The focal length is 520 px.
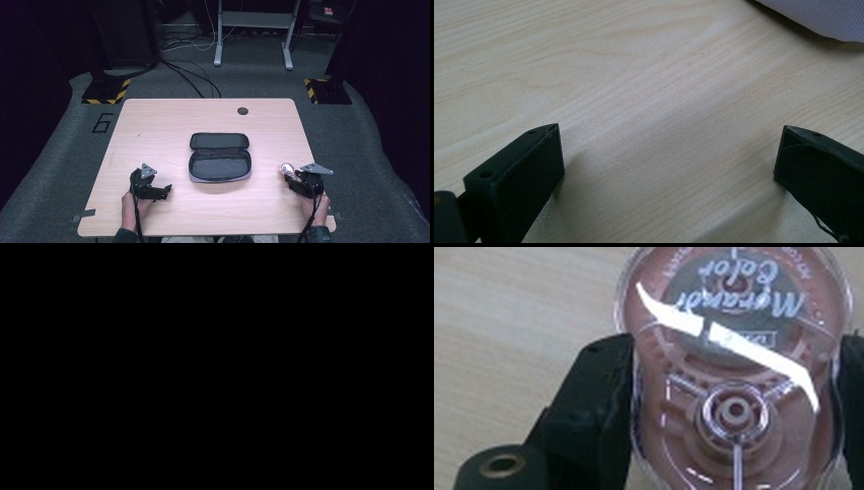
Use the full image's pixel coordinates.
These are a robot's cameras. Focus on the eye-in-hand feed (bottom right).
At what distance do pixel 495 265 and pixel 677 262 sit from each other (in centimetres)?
8.4

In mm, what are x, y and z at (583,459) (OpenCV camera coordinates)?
(-8, 12, 71)

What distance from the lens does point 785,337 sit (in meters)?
0.09

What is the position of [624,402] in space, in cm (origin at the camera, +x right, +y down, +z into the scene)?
(-0.4, 0.5, 8.5)

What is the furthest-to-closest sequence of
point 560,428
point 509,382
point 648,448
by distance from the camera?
point 509,382
point 648,448
point 560,428

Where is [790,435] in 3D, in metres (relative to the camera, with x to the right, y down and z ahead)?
(0.024, 0.011, 0.086)

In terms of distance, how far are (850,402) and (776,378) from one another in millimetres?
13

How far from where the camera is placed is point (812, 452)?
0.09m

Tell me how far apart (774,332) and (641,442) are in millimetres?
30

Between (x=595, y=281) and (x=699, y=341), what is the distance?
0.237 feet

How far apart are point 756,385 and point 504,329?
88 millimetres

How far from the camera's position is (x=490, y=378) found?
144 millimetres

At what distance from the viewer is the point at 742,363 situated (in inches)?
3.50

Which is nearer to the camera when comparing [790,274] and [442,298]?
[790,274]

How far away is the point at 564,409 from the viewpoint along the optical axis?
74 millimetres

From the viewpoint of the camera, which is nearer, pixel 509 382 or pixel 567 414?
pixel 567 414

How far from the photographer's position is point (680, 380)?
3.58 inches

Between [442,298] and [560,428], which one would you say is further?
[442,298]

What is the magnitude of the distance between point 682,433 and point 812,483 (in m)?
0.02

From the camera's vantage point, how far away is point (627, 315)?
102 millimetres

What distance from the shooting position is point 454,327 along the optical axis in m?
0.15

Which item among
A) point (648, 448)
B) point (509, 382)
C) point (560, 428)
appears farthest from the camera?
point (509, 382)

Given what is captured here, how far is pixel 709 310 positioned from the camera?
9.3 cm
